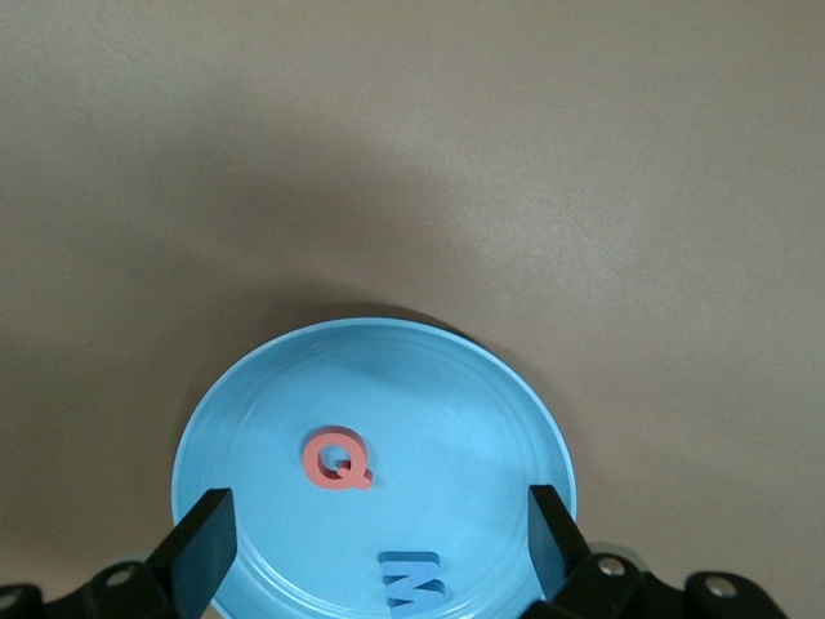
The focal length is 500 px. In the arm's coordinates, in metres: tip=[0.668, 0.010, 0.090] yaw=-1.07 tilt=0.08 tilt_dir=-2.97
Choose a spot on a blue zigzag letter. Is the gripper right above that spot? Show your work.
Blue zigzag letter: at (410, 573)
Going straight down, the gripper lands at: (396, 397)
Offset right in the picture ~ 0.006 m
Offset up in the picture ~ -0.098 m
Picture right, in the arm's axes = (cos(yaw), sin(yaw)) = (cos(-1.07), sin(-1.07)) = (0.480, -0.877)
Picture up, in the arm's axes = (-sin(yaw), cos(yaw)) = (0.877, 0.480)
Move = offset right * picture right + offset up * picture up = 0.006 * (0.480, -0.877) + (-0.098) * (0.877, 0.480) = (-0.083, -0.052) m
Target = tip + move = (0.668, 0.010) + (-0.083, -0.052) = (0.585, -0.042) m
Distance to move = sqrt((-0.083)**2 + (-0.052)**2) = 0.098 m
Lined up (within 0.02 m)? 0.098 >= 0.02, so no
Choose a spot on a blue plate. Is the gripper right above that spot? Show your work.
Blue plate: at (456, 432)
Going straight down, the gripper lands at: (396, 397)
Offset right in the picture ~ 0.030 m
Offset up in the picture ~ -0.020 m
Picture right, in the arm's axes = (cos(yaw), sin(yaw)) = (cos(-1.07), sin(-1.07)) = (0.480, -0.877)
Picture up, in the arm's axes = (-sin(yaw), cos(yaw)) = (0.877, 0.480)
Move = offset right * picture right + offset up * picture up = 0.030 * (0.480, -0.877) + (-0.020) * (0.877, 0.480) = (-0.003, -0.036) m
Target = tip + move = (0.668, 0.010) + (-0.003, -0.036) = (0.665, -0.026) m
Distance to move = sqrt((-0.003)**2 + (-0.036)**2) = 0.036 m
Lined up (within 0.02 m)? 0.036 >= 0.02, so no
